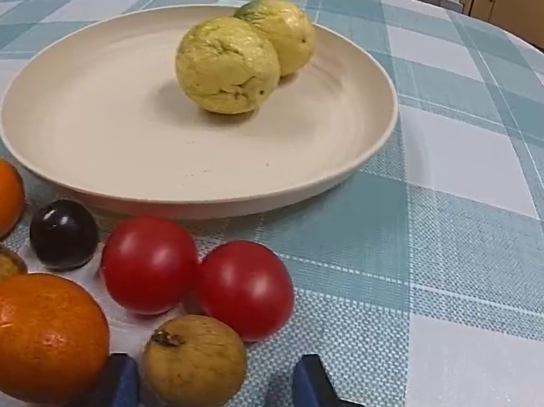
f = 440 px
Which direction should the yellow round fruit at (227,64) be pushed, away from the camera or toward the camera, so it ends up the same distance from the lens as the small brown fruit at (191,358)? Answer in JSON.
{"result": "toward the camera"}

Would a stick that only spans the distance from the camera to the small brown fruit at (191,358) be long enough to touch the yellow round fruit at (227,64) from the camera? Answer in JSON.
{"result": "no"}

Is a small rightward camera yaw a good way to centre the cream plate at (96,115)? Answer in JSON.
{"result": "no"}

